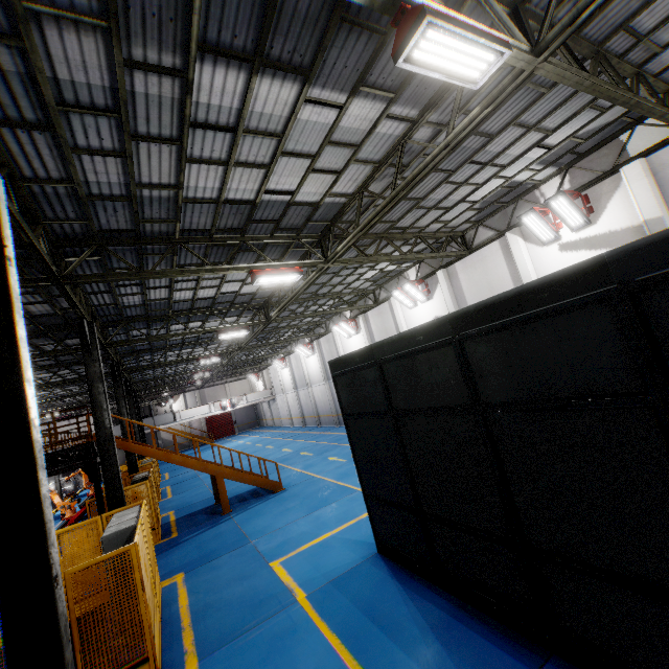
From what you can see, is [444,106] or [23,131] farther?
[444,106]

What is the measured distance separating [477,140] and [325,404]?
25.7m

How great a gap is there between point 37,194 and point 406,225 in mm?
11050

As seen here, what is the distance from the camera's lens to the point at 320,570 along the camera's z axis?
7605 mm

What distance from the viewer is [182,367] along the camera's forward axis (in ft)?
108

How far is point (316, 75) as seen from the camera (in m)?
5.80

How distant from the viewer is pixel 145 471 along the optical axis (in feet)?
52.7

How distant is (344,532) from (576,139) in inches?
524

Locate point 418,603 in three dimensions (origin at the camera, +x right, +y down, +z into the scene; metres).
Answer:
(1.45, 4.63, 5.75)

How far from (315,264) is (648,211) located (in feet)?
33.3

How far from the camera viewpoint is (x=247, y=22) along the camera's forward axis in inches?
185

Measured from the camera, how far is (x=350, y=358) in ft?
24.0

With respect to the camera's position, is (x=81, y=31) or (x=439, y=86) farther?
(x=439, y=86)

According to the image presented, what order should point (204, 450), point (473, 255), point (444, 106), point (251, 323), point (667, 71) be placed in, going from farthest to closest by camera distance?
point (204, 450) > point (251, 323) > point (473, 255) > point (667, 71) > point (444, 106)

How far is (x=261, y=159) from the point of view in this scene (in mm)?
7465

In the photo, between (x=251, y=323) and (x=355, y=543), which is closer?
(x=355, y=543)

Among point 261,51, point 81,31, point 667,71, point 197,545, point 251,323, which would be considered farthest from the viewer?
point 251,323

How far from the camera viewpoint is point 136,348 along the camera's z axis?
21094 millimetres

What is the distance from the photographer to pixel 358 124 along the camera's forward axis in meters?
7.21

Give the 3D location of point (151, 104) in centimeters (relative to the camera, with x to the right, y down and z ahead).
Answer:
(-302, -380, 551)

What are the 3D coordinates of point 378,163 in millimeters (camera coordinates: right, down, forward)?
(1151, -4427, 8664)

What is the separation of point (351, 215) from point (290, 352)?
26.9 meters

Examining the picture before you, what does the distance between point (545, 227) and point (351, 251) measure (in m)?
7.26
